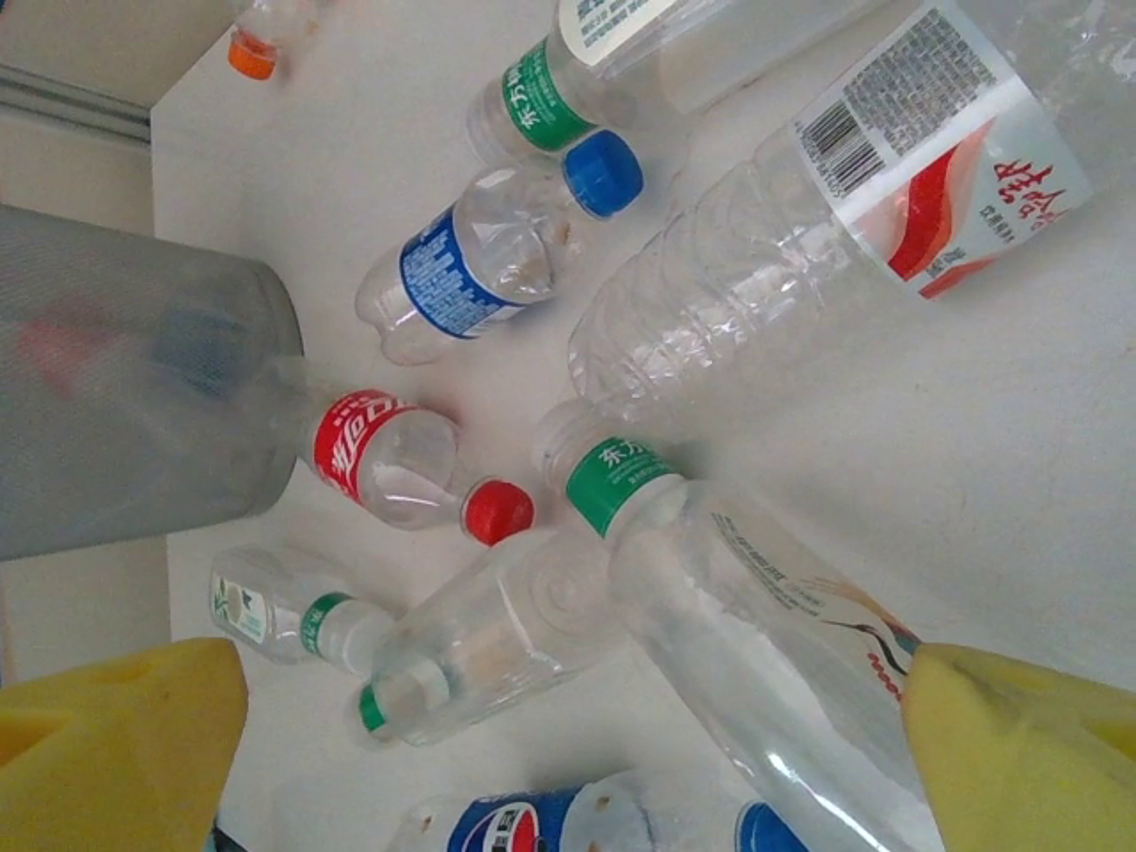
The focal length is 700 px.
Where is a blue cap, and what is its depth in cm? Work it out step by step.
Location: (600, 167)
Edge pixels: (583, 143), (625, 207)
Apparent size = sqrt((625 - 583)^2 + (207 - 143)^2) = 77 px
True size: about 2.9 cm
Distance = focal length * true size / apparent size = 700 * 2.9 / 77 = 26.4 cm
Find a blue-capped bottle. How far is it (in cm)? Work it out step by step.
Location: (503, 249)
Edge pixels: (461, 197), (546, 297)
Apparent size = sqrt((546 - 461)^2 + (297 - 197)^2) = 131 px
True size: about 5.6 cm
Distance = focal length * true size / apparent size = 700 * 5.6 / 131 = 29.9 cm
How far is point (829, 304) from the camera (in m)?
0.206
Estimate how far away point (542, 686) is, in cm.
28.2
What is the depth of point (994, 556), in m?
0.218
